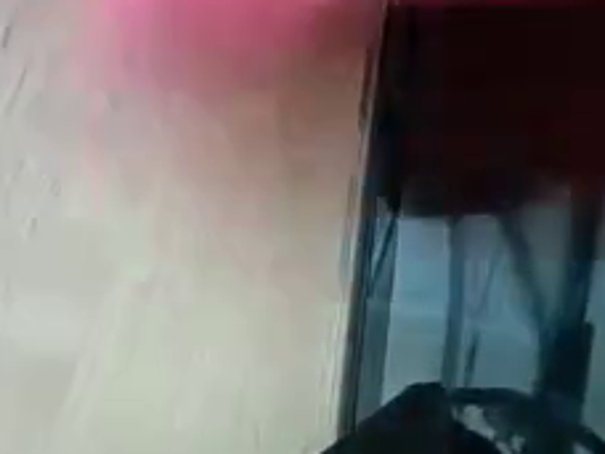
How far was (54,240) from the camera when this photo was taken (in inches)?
5.24

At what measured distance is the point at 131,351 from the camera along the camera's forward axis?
12.6 centimetres

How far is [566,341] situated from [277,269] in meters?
0.042

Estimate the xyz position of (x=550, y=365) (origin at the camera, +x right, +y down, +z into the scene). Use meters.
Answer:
(0.034, 0.019, 0.113)

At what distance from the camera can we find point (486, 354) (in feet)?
0.378

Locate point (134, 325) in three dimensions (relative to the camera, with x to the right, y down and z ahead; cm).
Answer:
(-2.3, 1.4, 12.7)

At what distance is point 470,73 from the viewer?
12.9 centimetres

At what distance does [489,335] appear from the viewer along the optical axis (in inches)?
4.58

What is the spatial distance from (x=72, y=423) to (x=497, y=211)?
0.067 meters

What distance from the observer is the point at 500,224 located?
0.402 feet

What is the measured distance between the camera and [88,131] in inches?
5.42

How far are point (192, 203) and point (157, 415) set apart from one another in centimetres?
3.1

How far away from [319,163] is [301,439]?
40mm

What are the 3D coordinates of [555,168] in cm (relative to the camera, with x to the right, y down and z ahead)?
(3.7, -0.9, 12.3)

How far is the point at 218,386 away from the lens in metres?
0.123

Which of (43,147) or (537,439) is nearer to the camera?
(537,439)

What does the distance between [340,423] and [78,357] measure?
1.53 inches

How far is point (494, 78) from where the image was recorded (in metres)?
0.128
